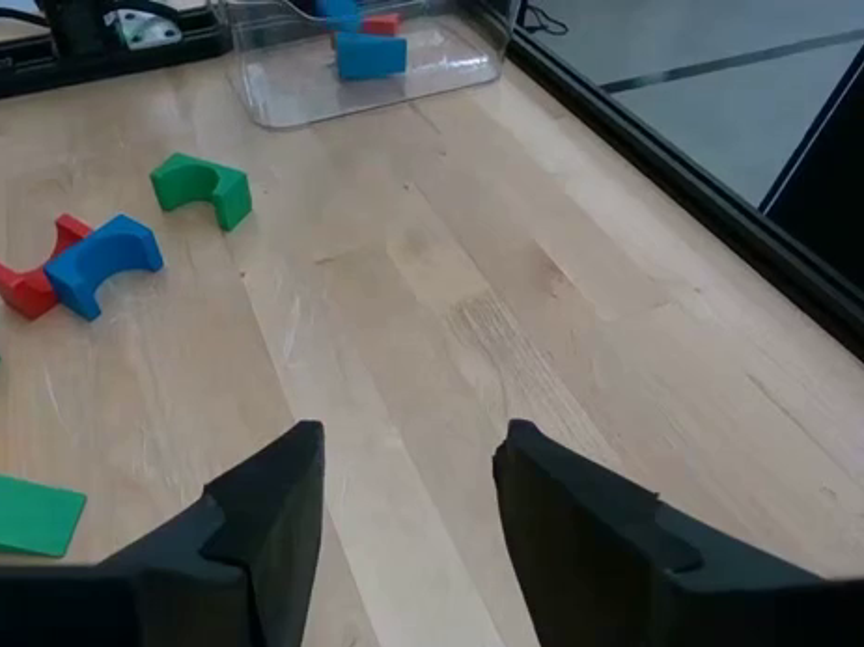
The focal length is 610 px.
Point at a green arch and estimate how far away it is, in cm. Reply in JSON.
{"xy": [204, 185], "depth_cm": 41.6}
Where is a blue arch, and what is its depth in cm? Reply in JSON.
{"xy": [109, 263], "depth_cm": 37.0}
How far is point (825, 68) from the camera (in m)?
2.226
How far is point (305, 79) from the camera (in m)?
0.469
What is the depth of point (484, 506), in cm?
27.8
